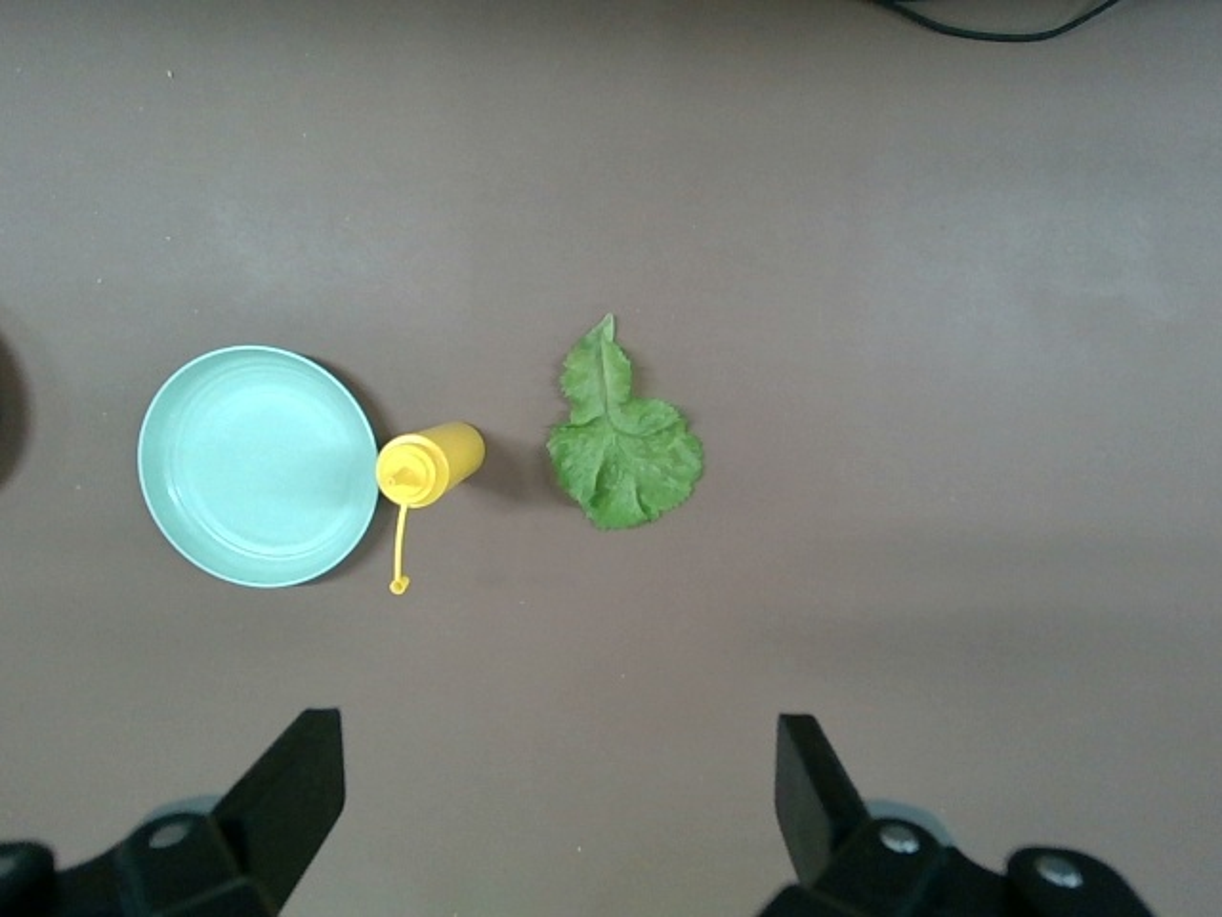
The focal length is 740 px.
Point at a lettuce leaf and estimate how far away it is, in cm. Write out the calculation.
Position in the image: (625, 453)
Endpoints: (563, 367), (664, 511)
Span in pixels = √((664 - 563)² + (511 - 367)²) = 176 px
Real span ≈ 14.3 cm
Distance = focal length · real span / span in pixels = 740 · 14.3 / 176 = 60.1 cm
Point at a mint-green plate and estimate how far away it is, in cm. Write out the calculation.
Position in the image: (256, 453)
Endpoints: (257, 346), (257, 585)
Span in pixels = 585 - 346 = 239 px
Real span ≈ 19.7 cm
Distance = focal length · real span / span in pixels = 740 · 19.7 / 239 = 61.0 cm
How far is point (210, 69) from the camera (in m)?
0.576
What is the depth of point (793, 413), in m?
0.602
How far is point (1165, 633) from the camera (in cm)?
62.1
